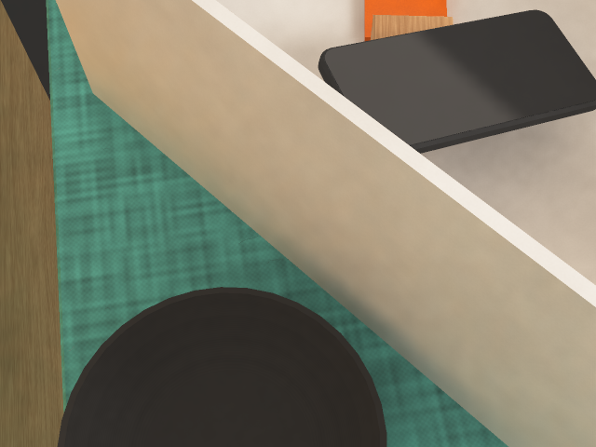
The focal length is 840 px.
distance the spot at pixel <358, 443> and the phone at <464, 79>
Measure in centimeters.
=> 18.6 centimetres
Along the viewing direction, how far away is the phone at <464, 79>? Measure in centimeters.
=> 42.2 centimetres
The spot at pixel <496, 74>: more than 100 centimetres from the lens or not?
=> No
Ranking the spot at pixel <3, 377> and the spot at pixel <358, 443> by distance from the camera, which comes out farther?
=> The spot at pixel <3, 377>
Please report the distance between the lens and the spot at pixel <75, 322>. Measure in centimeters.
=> 42.8 centimetres
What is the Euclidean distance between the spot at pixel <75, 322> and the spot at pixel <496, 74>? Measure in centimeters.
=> 25.0 centimetres
